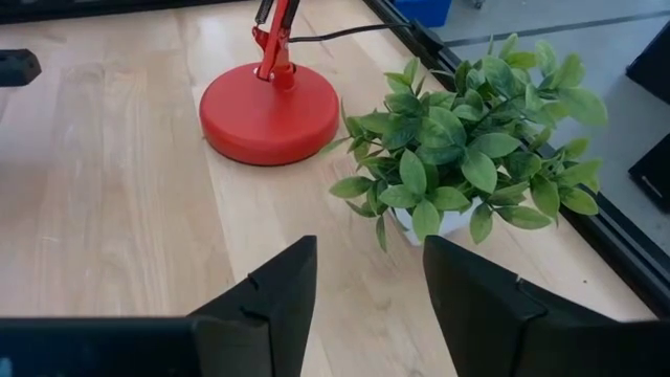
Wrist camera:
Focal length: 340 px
Question: Report the depth value at pixel <645, 89>.
Answer: 1924mm

Question: Need the closer of pixel <85, 39> and pixel <46, 250> to the camera.
Answer: pixel <46, 250>

Question: how far apart pixel <645, 89> and pixel <58, 229>
Answer: 2661mm

